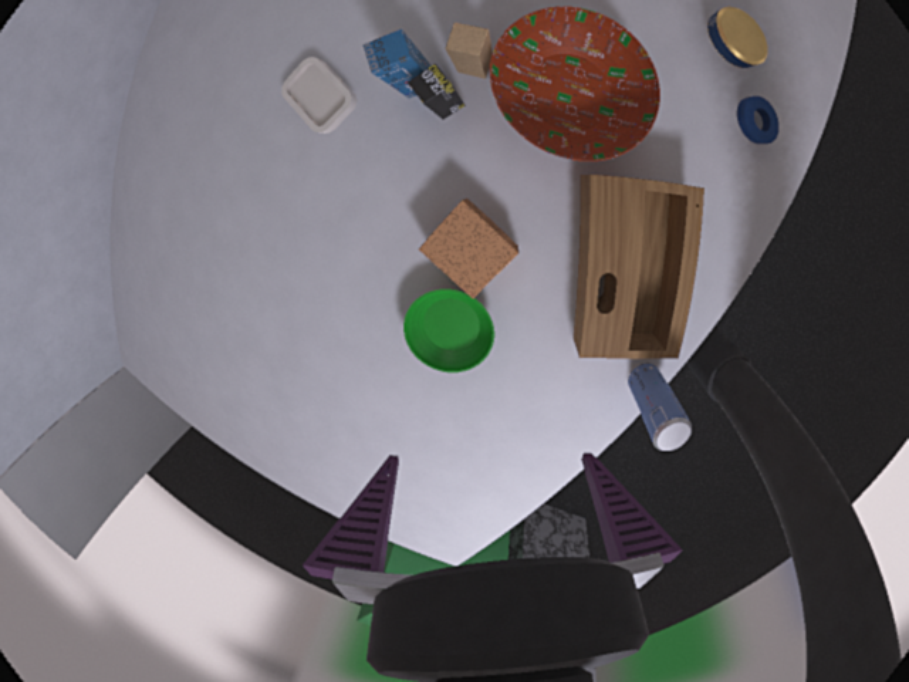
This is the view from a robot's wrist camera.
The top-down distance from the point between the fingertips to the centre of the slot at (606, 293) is 11.7 cm.
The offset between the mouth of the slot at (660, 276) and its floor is 5.0 cm.
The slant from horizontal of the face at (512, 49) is 57 degrees.
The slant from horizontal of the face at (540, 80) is 0 degrees.
